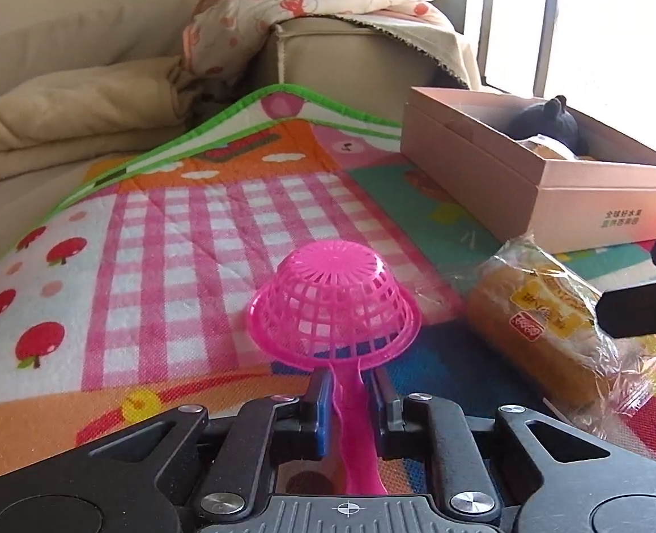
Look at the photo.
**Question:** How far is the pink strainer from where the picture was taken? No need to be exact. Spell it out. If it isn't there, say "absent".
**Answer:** One hundred sixty-three millimetres.

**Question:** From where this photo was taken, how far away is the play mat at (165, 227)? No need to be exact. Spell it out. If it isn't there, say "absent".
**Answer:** Two hundred sixty-eight millimetres.

